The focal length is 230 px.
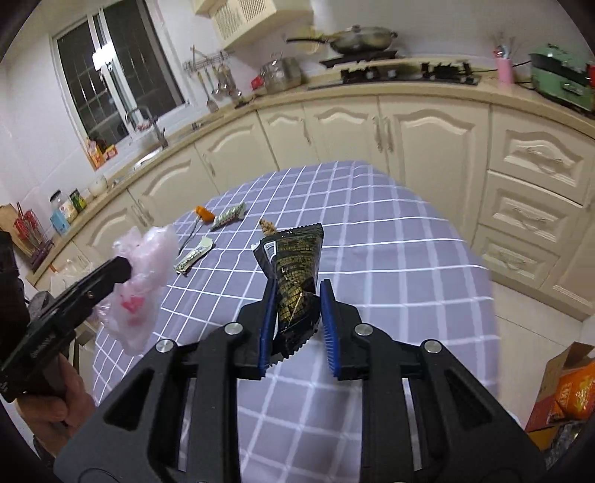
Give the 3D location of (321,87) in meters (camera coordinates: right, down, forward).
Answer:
(0.103, -0.649, 0.899)

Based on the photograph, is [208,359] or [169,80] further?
[169,80]

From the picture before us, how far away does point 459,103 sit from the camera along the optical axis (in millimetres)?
481

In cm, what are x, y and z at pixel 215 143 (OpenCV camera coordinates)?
(-46.6, -48.2, 115.2)

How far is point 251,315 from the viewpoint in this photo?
8.6 cm

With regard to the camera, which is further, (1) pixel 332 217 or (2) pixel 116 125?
(2) pixel 116 125

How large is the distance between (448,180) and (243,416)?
0.861 metres

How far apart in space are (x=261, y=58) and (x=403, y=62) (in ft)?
4.817

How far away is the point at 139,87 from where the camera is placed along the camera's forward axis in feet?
3.857

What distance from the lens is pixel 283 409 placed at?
139 mm

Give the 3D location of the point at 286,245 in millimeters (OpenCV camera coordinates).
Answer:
(-8, 9, 140)

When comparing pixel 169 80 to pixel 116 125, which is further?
pixel 169 80

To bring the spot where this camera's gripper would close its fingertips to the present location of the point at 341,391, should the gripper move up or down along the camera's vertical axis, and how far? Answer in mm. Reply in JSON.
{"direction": "down", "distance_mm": 86}

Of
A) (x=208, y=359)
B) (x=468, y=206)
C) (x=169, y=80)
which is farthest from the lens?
(x=169, y=80)

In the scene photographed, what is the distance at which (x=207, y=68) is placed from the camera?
1389 millimetres

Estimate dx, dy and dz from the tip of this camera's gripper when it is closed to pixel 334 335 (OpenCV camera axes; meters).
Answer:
(0.012, 0.002, -0.052)

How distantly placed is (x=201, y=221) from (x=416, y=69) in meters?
1.024

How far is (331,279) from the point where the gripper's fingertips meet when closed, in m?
0.105

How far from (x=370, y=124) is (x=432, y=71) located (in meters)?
0.406

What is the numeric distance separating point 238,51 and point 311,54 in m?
0.690

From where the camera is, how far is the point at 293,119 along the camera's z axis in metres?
1.076

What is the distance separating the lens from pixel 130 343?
0.123 meters

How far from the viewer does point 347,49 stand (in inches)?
31.31

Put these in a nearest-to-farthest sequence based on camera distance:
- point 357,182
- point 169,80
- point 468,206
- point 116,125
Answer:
1. point 357,182
2. point 468,206
3. point 116,125
4. point 169,80

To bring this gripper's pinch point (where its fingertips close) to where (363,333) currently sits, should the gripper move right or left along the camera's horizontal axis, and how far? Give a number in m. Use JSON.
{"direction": "right", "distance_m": 0.022}

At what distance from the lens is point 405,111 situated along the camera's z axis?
644 millimetres

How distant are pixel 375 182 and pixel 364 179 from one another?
0.019 m
